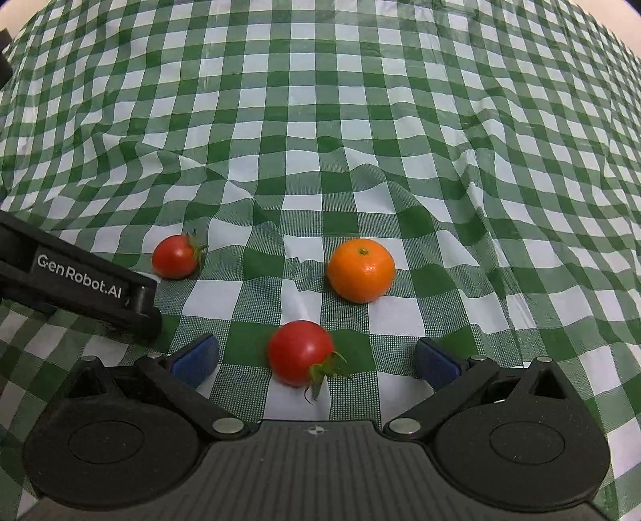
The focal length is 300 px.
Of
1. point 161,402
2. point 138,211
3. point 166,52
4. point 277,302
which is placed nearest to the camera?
point 161,402

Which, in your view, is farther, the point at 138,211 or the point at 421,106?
the point at 421,106

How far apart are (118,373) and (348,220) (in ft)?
0.631

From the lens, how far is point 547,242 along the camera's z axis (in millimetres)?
209

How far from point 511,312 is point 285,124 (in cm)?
28.7

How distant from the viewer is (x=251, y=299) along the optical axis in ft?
0.560

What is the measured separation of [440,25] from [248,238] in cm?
42.4

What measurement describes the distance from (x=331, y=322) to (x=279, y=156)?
0.190 m

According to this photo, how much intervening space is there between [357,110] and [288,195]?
0.490ft

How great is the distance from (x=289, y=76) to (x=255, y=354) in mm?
331

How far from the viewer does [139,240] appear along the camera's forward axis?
21.1cm

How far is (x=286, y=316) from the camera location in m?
0.162

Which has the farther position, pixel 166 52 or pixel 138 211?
pixel 166 52

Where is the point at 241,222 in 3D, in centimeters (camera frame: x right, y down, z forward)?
(-5.8, -3.4, 22.1)

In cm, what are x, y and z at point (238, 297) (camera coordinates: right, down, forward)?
(-4.7, 1.7, 17.2)

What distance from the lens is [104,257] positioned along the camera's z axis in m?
0.200

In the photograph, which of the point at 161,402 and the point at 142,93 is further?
the point at 142,93

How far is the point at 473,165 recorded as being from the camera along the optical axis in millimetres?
252

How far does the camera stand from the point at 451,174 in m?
0.263

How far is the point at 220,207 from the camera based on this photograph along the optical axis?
23.4 cm

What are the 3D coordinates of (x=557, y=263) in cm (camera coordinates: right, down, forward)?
(19.8, -0.4, 19.1)

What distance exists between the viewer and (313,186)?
10.22 inches

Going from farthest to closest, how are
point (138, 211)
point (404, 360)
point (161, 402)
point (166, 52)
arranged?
point (166, 52)
point (138, 211)
point (404, 360)
point (161, 402)
